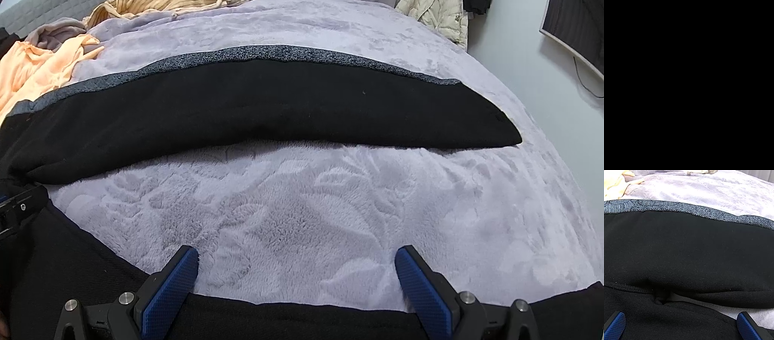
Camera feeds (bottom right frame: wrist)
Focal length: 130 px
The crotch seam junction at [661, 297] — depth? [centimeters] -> Roughly 11.2 centimeters.
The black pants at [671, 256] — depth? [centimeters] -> Roughly 13.5 centimeters.
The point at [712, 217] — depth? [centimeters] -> Roughly 21.3 centimeters.
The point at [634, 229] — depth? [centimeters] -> Roughly 16.8 centimeters.
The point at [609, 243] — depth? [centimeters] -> Roughly 14.6 centimeters.
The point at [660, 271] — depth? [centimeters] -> Roughly 11.7 centimeters.
